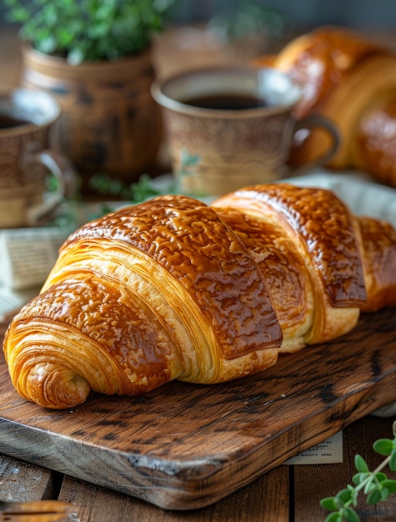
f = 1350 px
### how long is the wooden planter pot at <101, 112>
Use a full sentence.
Measured along its longest side, the wooden planter pot at <101, 112> is about 4.4 inches.

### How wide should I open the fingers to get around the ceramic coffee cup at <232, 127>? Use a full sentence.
The width across the ceramic coffee cup at <232, 127> works out to 4.1 inches.

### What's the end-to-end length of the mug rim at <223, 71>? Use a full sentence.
Physically, the mug rim at <223, 71> is about 3.7 inches in length.

